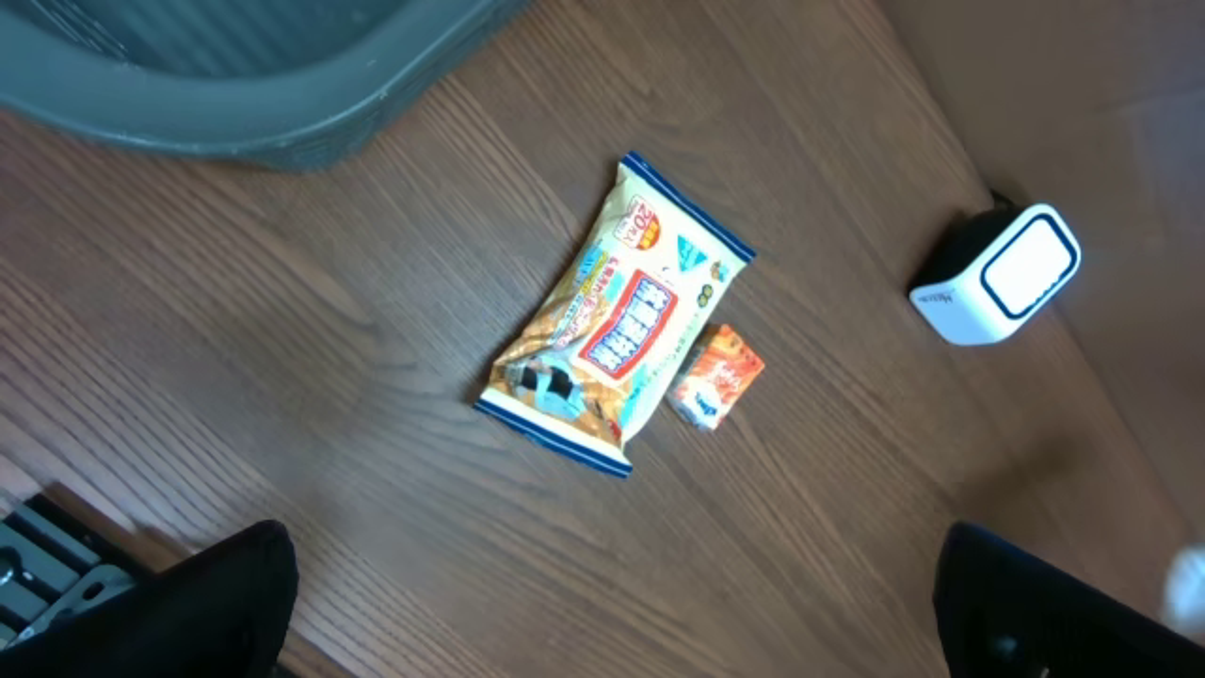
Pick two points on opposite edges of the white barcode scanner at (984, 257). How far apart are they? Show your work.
True span ≈ 10.6 cm
Opposite edges: (956, 227), (1034, 312)
Span in the image = √((1034 − 956)² + (312 − 227)²) = 115 px
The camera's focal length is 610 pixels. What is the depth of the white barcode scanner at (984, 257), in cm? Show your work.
Depth = focal length × true span ÷ span in the image = 610 × 10.6 ÷ 115 = 56.2 cm
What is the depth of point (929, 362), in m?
0.618
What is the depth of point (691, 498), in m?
0.520
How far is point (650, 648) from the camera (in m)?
0.510
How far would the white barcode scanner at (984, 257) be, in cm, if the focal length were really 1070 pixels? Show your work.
Depth = focal length × true span ÷ span in the image = 1070 × 10.6 ÷ 115 = 98.6 cm
